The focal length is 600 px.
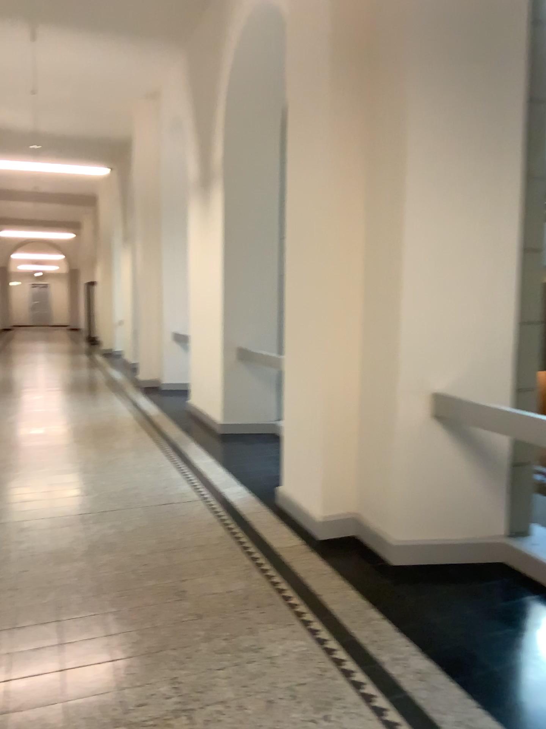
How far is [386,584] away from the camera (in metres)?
3.09

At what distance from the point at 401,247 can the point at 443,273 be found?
10.5 inches

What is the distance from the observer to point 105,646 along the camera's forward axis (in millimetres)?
2514

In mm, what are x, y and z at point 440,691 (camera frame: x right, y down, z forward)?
(619, 1222, 2242)

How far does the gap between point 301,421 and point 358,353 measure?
0.62 meters

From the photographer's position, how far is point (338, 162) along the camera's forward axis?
11.5 feet

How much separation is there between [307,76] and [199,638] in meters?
3.21

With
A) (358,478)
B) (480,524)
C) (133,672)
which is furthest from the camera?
(358,478)

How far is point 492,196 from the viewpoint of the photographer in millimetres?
3213

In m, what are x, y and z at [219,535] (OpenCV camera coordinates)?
(-0.34, 1.06, 3.72)

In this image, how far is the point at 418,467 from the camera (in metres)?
3.33

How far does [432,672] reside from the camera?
7.73 feet

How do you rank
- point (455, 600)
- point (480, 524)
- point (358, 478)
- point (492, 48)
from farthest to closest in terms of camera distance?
point (358, 478) > point (480, 524) > point (492, 48) > point (455, 600)

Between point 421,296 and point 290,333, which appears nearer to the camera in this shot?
point 421,296

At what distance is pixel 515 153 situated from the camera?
3.20 m

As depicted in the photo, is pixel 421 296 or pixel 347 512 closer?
pixel 421 296

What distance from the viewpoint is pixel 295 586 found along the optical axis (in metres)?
3.05

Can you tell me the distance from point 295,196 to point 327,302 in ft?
2.60

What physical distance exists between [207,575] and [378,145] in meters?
2.56

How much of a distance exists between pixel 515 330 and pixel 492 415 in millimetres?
686

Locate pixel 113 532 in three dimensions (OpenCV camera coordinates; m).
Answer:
(-0.99, 1.05, 3.73)

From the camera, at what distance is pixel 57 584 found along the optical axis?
10.1 ft

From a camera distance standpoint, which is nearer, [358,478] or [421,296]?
[421,296]
